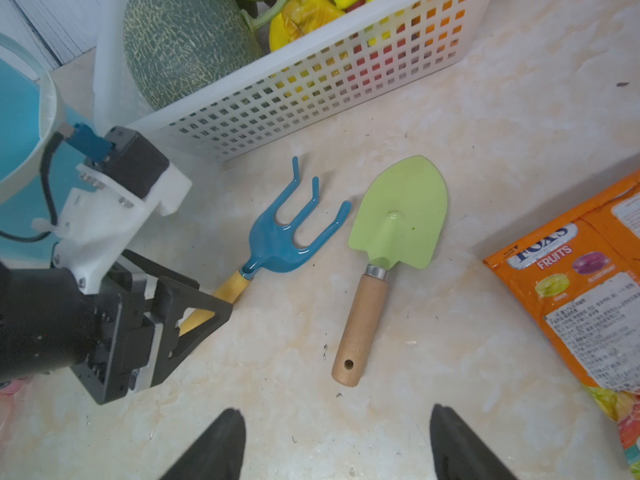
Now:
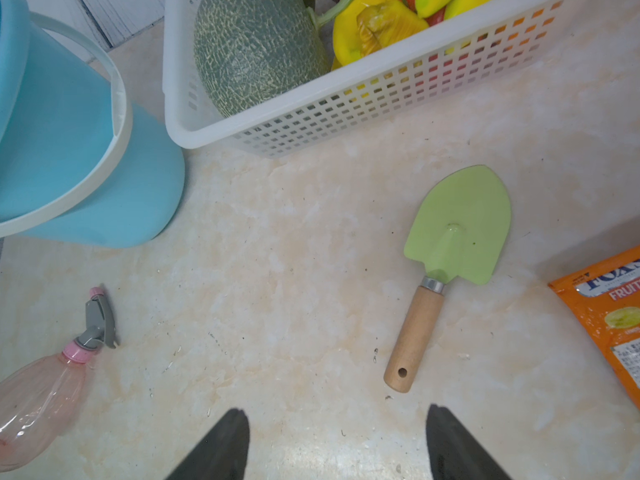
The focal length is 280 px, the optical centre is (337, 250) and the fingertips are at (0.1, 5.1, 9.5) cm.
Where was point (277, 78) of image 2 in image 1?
[209, 73]
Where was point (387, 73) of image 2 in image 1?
[314, 63]
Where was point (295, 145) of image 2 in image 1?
[240, 146]
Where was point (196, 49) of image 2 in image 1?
[124, 46]
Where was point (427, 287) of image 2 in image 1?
[370, 274]
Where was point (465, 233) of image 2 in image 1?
[405, 220]
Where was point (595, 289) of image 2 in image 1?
[525, 261]
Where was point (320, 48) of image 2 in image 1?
[256, 48]
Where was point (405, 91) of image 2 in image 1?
[339, 86]
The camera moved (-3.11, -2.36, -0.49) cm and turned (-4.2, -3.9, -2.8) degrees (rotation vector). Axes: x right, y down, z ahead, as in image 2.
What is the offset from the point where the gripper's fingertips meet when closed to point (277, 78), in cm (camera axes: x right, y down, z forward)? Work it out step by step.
Match in image 1: (209, 73)
Lens distortion: small
With the camera's turn undone = (209, 73) rotated by (4.2, 3.9, 2.8) degrees = (235, 43)
Parallax in x = 235 - 277 = -42 px
Pixels from centre = 235 - 337 = -102 px
Depth = (focal length · move right - pixels from centre · move ahead) / parallax = (280 · (-3.11) - (-102) · (-0.49)) / (-42) = (-870.8 - 49.98) / (-42) = -920.78 / (-42) = 21.9 cm
Right of the camera ≈ -4.7 cm
Down from the camera ≈ -12.6 cm
From the fingertips = (right, down, depth) - fingertips = (-4.7, -12.6, 21.9) - (0.1, 5.1, 9.5) = (-4.8, -17.7, 12.4) cm
If I closed now, would that point be between the fingertips? no
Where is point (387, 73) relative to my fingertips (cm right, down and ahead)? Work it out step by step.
Match in image 1: (314, 63)
Lens distortion: small
With the camera's turn undone = (314, 63) rotated by (4.2, 3.9, 2.8) degrees = (343, 32)
Parallax in x = 343 - 387 = -44 px
Pixels from centre = 343 - 337 = 6 px
Depth = (focal length · move right - pixels from centre · move ahead) / parallax = (280 · (-3.11) - 6 · (-0.49)) / (-44) = (-870.8 - (-2.94)) / (-44) = -867.86 / (-44) = 19.7 cm
Right of the camera ≈ 3.5 cm
Down from the camera ≈ -11.7 cm
From the fingertips = (right, down, depth) - fingertips = (3.5, -11.7, 19.7) - (0.1, 5.1, 9.5) = (3.4, -16.8, 10.2) cm
If I closed now, would that point be between the fingertips? no
